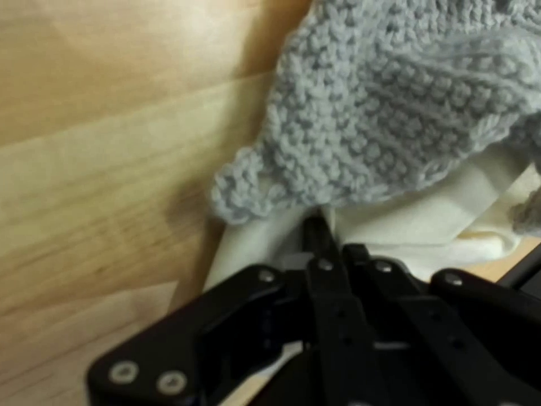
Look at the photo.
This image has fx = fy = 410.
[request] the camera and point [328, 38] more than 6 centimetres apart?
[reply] yes
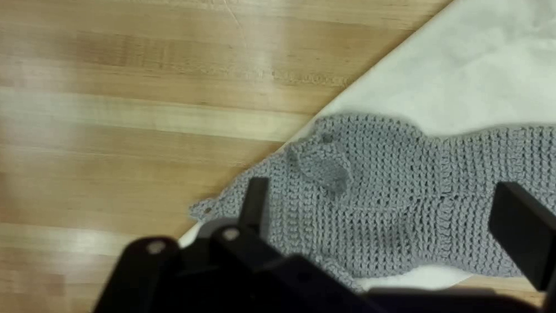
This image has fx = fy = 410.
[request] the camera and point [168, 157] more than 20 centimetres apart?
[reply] yes
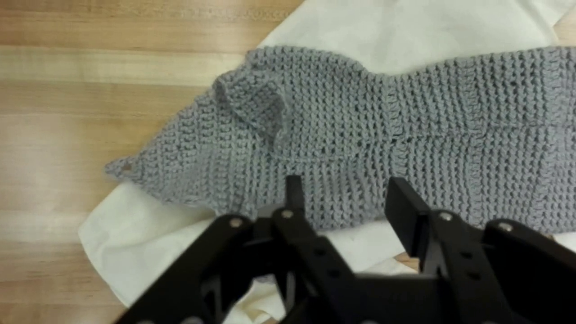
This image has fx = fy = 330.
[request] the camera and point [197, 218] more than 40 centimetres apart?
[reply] no
